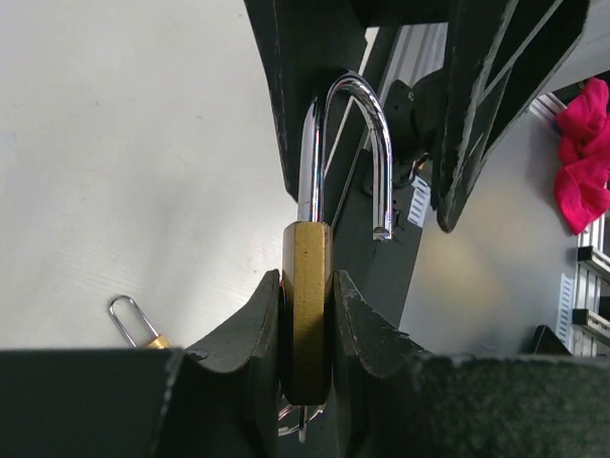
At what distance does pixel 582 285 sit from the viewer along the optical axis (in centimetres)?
73.7

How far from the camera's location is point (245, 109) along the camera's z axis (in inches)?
18.63

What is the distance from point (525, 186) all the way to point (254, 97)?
52.1 cm

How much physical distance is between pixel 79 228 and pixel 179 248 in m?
0.093

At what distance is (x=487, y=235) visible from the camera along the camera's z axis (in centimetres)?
63.4

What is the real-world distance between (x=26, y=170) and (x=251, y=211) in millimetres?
215

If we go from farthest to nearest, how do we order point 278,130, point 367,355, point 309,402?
1. point 278,130
2. point 309,402
3. point 367,355

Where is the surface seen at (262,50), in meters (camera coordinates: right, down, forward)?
(-0.013, -0.055, 0.122)

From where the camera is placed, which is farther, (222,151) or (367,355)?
(222,151)

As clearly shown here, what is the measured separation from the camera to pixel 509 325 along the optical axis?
620mm

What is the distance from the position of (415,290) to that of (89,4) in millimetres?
507

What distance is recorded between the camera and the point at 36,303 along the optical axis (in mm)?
344

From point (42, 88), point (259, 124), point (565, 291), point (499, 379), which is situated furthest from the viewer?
point (565, 291)

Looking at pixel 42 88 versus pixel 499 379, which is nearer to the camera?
pixel 499 379

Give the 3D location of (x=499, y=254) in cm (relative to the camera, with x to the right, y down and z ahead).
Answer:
(32.0, 4.2, 63.9)

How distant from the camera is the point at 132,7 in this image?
0.431m

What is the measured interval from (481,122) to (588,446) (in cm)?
10.3

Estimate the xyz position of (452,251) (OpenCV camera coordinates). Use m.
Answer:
(0.222, 0.034, 0.591)

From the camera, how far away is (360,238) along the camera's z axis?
1.682 feet

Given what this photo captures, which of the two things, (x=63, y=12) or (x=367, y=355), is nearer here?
(x=367, y=355)

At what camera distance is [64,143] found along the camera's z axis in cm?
37.7

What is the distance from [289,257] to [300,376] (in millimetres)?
34

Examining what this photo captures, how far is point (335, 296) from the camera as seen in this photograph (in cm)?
11.6
